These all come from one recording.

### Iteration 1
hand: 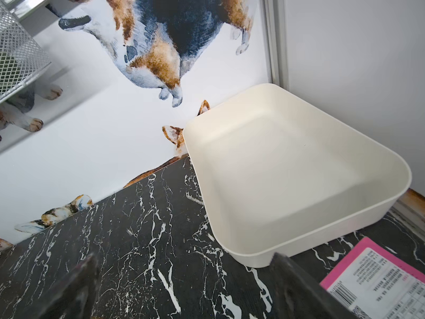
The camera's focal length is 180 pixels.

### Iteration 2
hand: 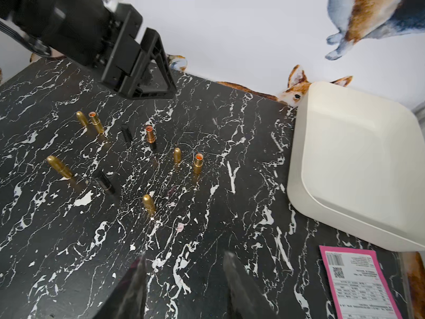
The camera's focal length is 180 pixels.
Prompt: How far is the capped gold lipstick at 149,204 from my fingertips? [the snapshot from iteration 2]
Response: 25.1 cm

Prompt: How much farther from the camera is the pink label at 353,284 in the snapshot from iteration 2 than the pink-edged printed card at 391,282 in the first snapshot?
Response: 11.8 cm

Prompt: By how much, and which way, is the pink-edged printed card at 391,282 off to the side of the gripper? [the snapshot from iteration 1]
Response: 23.9 cm right

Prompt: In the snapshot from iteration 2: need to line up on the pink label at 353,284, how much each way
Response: 30.4 cm right, 24.5 cm down

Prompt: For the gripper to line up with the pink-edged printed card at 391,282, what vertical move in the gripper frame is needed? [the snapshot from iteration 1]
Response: 12.3 cm down

